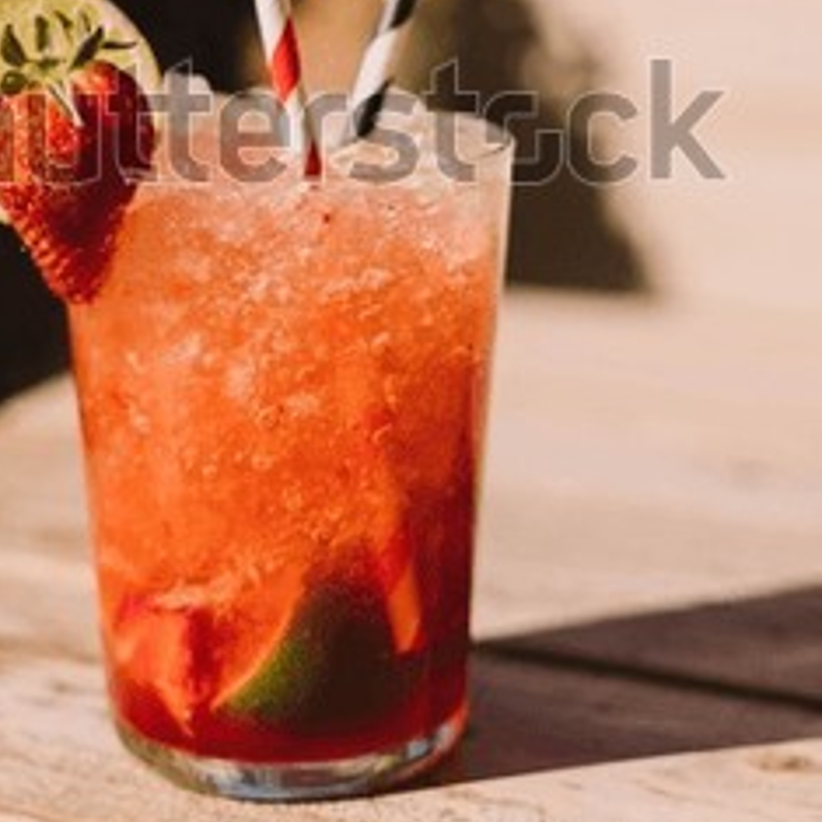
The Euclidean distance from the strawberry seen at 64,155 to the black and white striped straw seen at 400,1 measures 3 inches.
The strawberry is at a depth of 22 inches.
